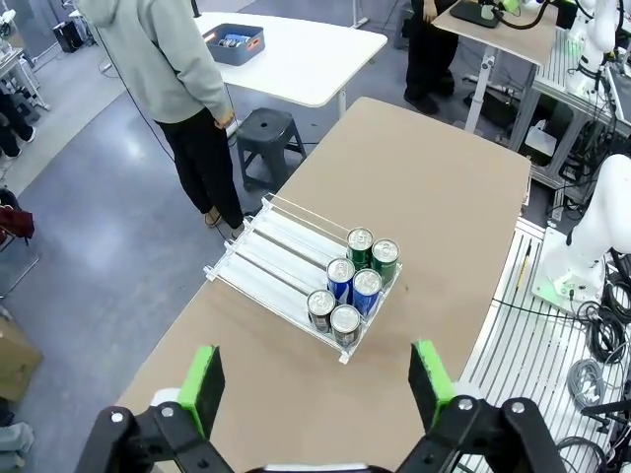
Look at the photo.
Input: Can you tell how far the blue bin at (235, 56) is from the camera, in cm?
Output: ~128.3 centimetres
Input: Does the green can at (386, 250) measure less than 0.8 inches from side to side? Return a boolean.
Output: false
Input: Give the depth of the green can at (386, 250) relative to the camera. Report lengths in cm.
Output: ~65.2 centimetres
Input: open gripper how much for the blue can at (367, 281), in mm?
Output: ~46 millimetres
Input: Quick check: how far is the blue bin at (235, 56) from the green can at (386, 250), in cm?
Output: ~109.1 centimetres
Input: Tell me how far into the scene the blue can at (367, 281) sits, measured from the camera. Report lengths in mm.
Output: ~623 millimetres
